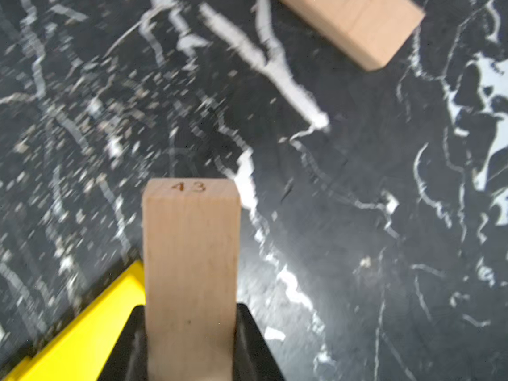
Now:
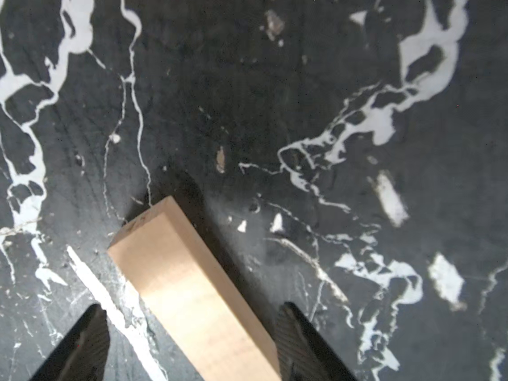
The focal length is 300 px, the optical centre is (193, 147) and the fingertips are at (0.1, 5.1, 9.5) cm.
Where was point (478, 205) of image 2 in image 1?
out of view
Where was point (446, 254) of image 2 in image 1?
out of view
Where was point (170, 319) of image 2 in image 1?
out of view
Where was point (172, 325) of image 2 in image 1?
out of view
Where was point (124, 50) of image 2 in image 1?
out of view
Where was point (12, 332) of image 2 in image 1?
[166, 119]
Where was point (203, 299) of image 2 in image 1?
out of view
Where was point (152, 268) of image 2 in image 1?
out of view
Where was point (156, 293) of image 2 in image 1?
out of view
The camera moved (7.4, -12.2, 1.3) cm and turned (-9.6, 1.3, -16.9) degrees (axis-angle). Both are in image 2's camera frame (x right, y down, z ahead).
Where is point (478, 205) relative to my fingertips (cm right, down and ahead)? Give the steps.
In image 1: out of view, so can't triangulate
Estimated depth ~ 9.6 cm
Right of the camera ~ 9.1 cm
Down from the camera ~ 1.7 cm
From the fingertips = (right, down, depth) - fingertips = (9.1, 1.7, 9.6) - (0.1, 5.1, 9.5) = (9.0, -3.4, 0.1) cm
Between the fingers? no
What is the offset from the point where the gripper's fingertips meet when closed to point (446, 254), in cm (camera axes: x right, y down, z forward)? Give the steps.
In image 1: out of view, so can't triangulate
Estimated depth ~ 10.1 cm
Right of the camera ~ 8.6 cm
Down from the camera ~ 3.4 cm
From the fingertips = (right, down, depth) - fingertips = (8.6, 3.4, 10.1) - (0.1, 5.1, 9.5) = (8.5, -1.7, 0.6) cm
Between the fingers? no
